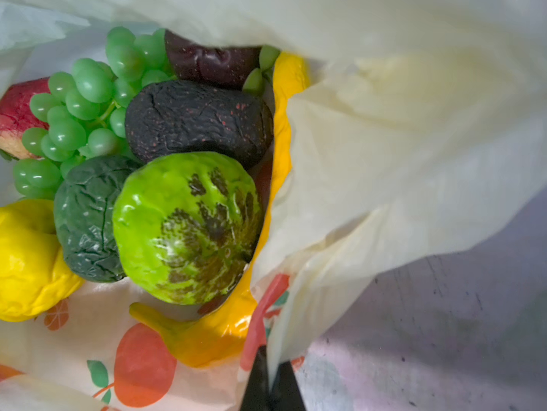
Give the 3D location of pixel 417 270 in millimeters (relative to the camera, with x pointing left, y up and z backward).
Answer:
(-77, -33, -138)

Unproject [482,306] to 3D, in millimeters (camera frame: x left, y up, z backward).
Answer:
(-104, -47, -128)

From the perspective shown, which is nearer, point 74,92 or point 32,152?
point 74,92

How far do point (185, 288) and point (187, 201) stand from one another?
1.48 inches

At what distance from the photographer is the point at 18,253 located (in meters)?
0.145

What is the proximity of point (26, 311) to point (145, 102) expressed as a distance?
13.8cm

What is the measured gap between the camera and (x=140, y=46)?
0.160 metres

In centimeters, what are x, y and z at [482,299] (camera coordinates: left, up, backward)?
(-10.4, -4.4, -12.9)

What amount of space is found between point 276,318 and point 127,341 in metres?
0.126

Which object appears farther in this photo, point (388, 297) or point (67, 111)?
point (67, 111)

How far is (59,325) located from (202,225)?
155 millimetres

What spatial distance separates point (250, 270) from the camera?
0.131m

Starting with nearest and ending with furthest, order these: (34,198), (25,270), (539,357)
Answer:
1. (539,357)
2. (25,270)
3. (34,198)

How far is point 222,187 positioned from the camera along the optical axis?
0.120 metres

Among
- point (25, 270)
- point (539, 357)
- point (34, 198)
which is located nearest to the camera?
point (539, 357)

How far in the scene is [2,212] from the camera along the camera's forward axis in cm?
15.3

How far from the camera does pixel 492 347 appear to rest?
0.407ft

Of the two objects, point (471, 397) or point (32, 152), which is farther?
point (32, 152)

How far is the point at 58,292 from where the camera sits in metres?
0.156

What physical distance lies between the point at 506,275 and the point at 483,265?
0.033ft

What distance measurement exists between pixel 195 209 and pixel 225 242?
0.021 m

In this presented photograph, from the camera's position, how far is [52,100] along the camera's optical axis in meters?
0.170

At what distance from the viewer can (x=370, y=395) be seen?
0.434 ft
